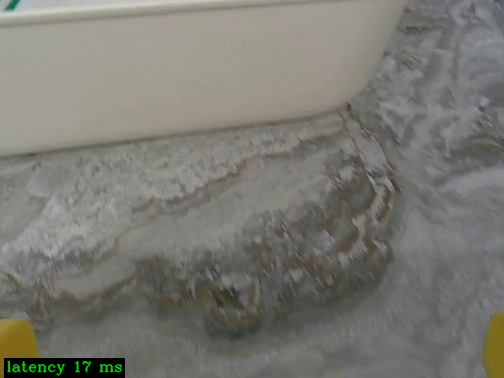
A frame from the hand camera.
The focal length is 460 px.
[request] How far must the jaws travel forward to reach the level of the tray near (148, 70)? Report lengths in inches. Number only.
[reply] 3.7
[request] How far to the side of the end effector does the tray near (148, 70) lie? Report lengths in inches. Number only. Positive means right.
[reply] -1.5
